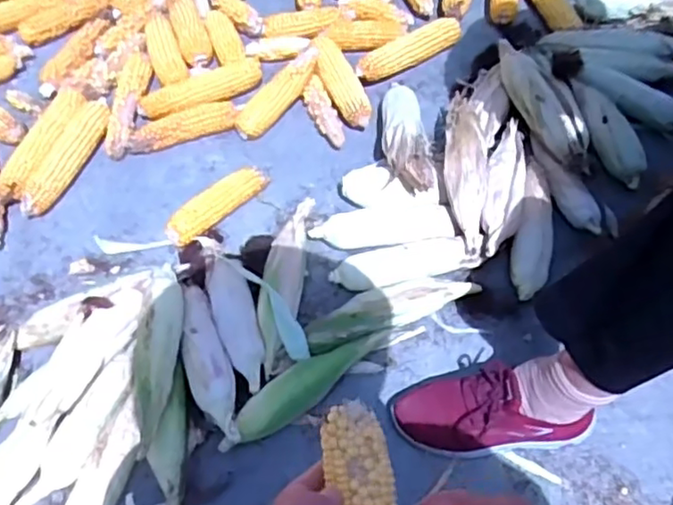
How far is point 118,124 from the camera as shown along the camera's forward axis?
103.4 cm

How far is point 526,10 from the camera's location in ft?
3.627

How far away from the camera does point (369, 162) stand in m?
1.007

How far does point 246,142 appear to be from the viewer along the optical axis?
103.2cm

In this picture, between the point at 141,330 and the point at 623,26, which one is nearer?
the point at 141,330

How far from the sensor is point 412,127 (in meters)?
0.929

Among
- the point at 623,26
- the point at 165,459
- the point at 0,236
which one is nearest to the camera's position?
the point at 165,459

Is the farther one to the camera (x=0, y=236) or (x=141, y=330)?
(x=0, y=236)

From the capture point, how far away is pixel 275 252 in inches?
34.76

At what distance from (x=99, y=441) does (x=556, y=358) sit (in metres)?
0.526

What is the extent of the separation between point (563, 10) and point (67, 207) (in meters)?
0.872

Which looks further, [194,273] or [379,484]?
[194,273]

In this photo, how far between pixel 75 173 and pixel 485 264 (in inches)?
24.92

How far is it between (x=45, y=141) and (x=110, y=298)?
0.353 metres

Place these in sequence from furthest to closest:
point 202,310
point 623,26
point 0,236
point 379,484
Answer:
point 623,26, point 0,236, point 202,310, point 379,484

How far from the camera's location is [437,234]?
90.2 centimetres

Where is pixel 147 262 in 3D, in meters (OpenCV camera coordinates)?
(-0.271, 0.015, 0.926)

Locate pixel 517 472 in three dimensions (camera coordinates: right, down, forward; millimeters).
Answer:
(212, 258, 756)

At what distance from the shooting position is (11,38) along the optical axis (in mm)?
1163

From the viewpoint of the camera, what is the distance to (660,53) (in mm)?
1034

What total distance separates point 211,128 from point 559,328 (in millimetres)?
637

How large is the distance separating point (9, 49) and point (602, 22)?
1.043 meters

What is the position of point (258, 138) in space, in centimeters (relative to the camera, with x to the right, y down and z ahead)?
(-12.5, -18.3, 103.5)
